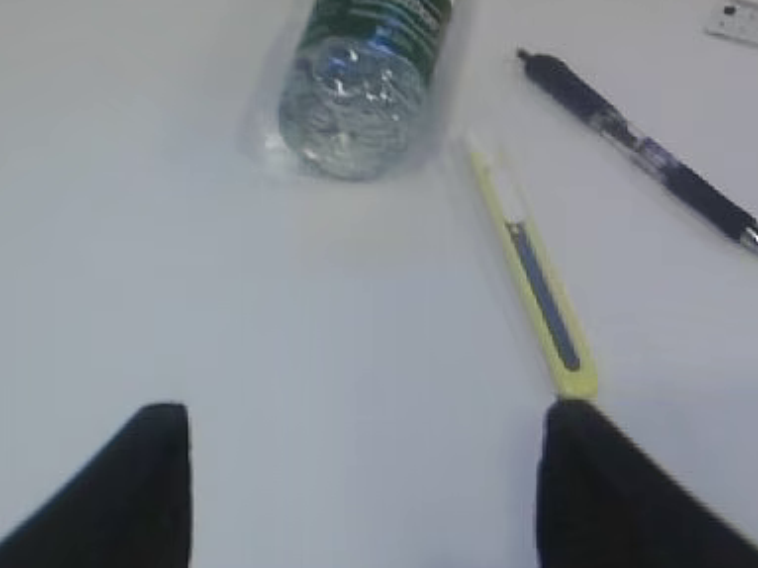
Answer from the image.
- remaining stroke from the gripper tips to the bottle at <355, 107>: 11 inches
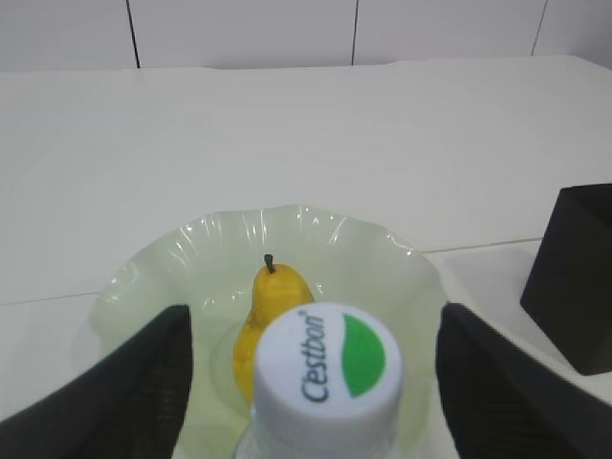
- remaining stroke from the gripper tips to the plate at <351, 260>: 9 inches
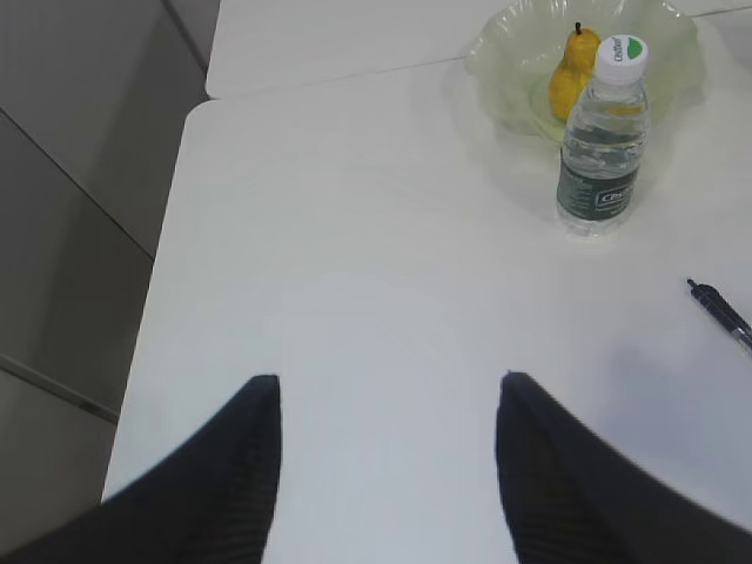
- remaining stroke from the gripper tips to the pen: 12 inches
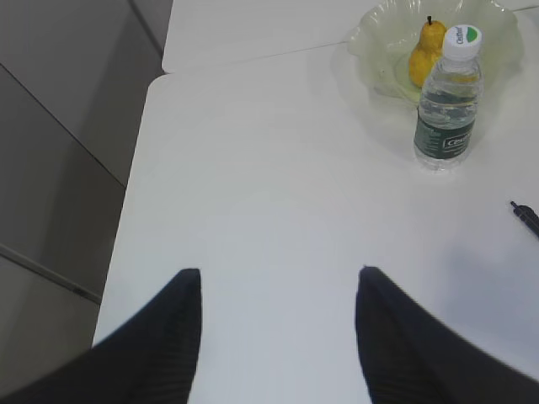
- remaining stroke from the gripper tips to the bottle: 12 inches
